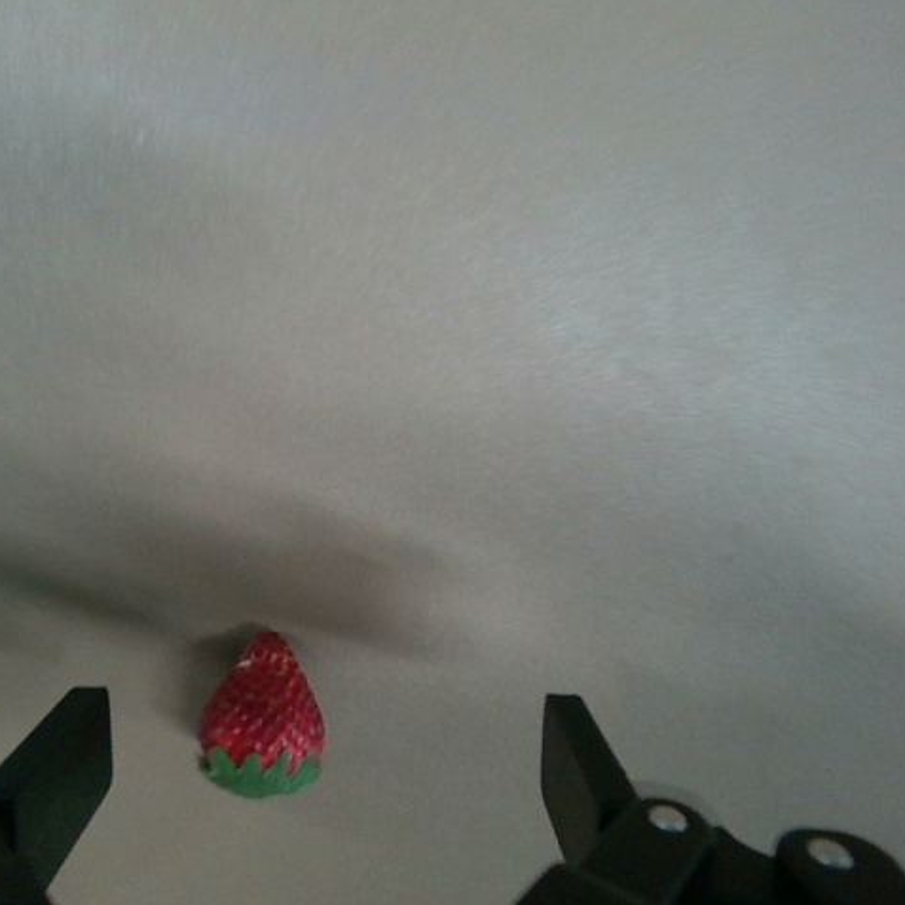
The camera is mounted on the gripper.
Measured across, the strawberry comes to 27mm.
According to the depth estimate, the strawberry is 162mm from the camera.
